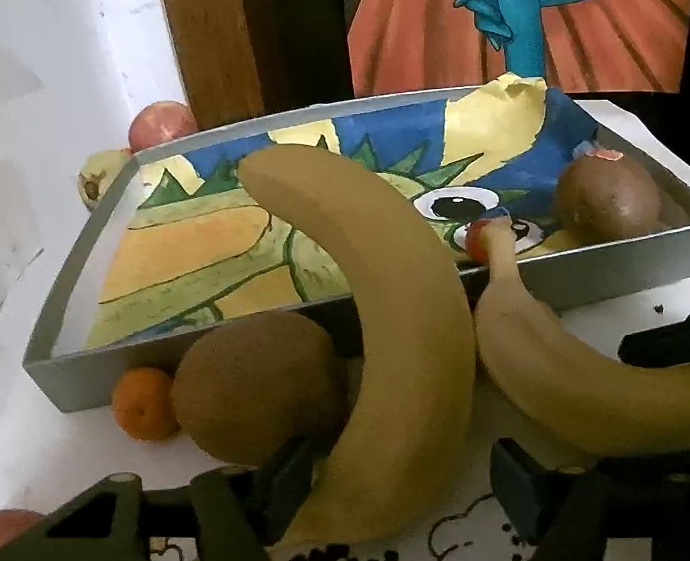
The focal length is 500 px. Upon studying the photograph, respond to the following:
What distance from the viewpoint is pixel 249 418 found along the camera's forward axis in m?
0.159

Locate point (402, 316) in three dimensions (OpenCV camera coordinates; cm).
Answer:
(1.8, 1.1, 15.3)

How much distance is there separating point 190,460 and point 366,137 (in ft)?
0.959

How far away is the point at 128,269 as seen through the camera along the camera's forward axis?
0.988ft

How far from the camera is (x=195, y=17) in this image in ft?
1.375

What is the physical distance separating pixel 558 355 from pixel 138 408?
0.160 m

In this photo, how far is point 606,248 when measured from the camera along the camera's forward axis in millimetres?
193

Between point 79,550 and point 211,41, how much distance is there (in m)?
0.475

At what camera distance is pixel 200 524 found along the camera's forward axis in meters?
0.080

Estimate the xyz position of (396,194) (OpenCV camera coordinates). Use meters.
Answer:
(0.018, -0.031, 0.176)

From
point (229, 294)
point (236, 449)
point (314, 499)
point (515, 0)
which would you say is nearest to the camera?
point (314, 499)

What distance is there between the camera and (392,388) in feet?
0.477

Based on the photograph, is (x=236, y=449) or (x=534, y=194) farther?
(x=534, y=194)

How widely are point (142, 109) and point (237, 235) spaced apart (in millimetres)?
214

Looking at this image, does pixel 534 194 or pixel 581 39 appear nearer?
pixel 534 194

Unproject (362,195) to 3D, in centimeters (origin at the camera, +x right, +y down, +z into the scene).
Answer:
(0.6, -3.0, 17.1)

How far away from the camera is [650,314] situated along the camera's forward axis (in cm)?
20.6

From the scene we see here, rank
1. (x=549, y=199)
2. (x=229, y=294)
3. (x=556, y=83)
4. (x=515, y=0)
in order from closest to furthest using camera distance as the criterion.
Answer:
1. (x=229, y=294)
2. (x=549, y=199)
3. (x=515, y=0)
4. (x=556, y=83)

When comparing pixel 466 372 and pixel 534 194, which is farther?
pixel 534 194

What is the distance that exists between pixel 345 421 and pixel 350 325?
0.142 feet

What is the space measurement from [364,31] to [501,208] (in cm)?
47.6

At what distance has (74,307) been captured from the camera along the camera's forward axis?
0.254m

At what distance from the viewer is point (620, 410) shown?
5.34 inches
